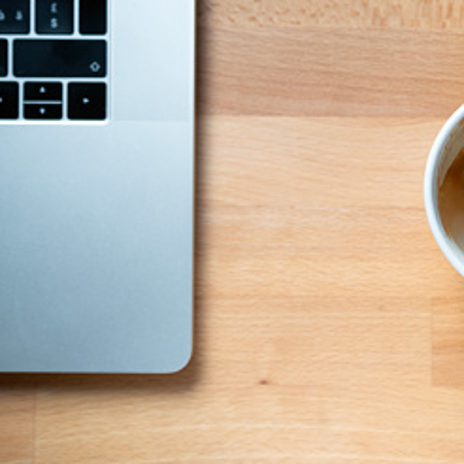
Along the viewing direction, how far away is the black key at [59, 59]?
Approx. 409 millimeters.
